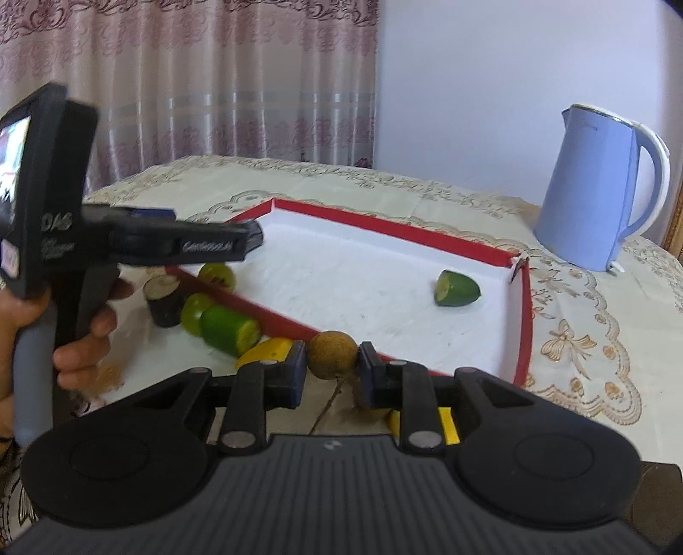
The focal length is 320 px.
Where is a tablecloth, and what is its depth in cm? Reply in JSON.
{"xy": [598, 342], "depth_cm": 22.7}
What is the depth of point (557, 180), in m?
0.371
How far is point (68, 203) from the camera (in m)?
0.093
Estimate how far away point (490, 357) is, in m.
0.220
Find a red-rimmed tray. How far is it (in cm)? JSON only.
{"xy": [522, 325], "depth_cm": 22.0}
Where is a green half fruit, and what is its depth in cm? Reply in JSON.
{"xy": [456, 288], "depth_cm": 25.9}
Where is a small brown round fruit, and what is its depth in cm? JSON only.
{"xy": [332, 354], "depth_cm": 13.1}
